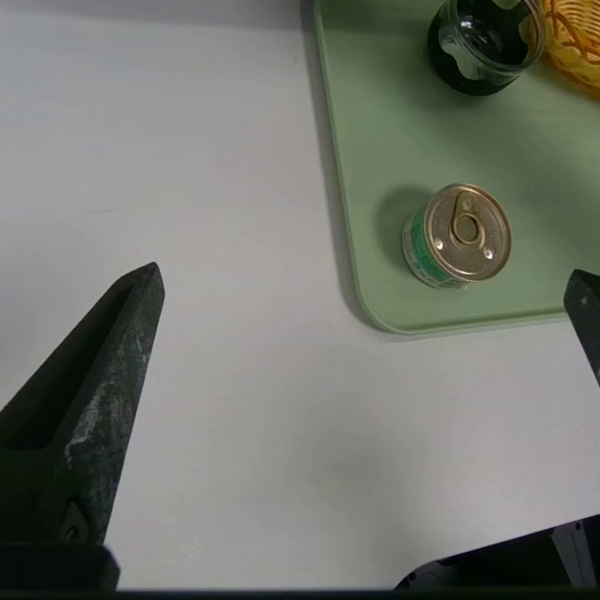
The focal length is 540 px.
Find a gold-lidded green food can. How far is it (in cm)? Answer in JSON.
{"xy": [458, 235], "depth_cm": 34.7}
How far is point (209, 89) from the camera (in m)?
0.353
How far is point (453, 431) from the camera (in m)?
0.361
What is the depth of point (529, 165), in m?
0.423
